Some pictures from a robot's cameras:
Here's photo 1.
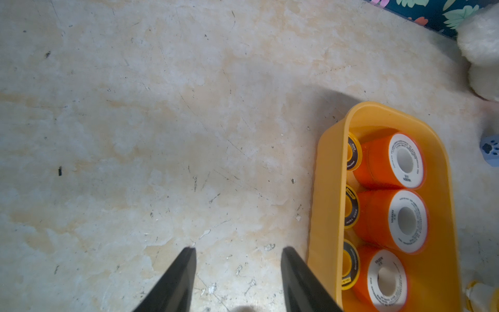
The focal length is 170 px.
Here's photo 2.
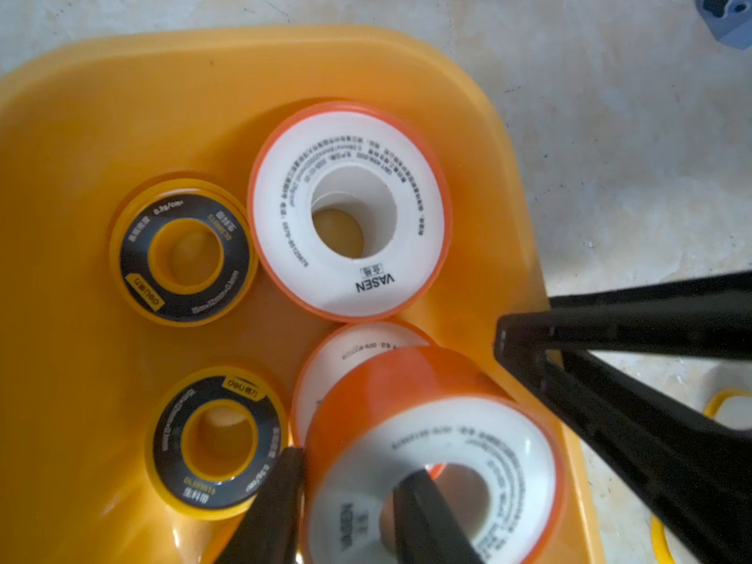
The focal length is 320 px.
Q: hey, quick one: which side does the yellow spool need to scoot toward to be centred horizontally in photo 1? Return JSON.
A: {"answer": "left"}
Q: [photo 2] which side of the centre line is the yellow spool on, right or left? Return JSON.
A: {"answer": "left"}
